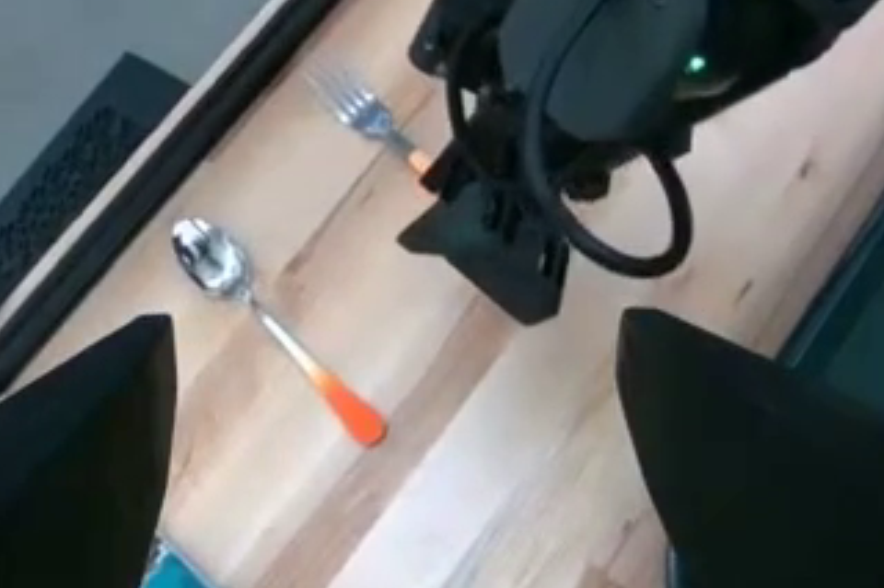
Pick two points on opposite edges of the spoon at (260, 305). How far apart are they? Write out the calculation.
Physical span ≈ 17.6 cm
Edge pixels: (177, 222), (386, 431)
Span in the image = √((386 − 177)² + (431 − 222)²) = 296 px
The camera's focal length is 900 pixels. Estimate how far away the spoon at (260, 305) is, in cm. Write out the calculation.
Depth = focal length × physical span / span in the image = 900 × 17.6 / 296 = 53.5 cm
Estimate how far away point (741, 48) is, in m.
0.282
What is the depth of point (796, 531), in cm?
7.3
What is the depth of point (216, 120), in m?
0.584
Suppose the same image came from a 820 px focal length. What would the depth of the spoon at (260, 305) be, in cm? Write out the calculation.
Depth = focal length × physical span / span in the image = 820 × 17.6 / 296 = 48.8 cm
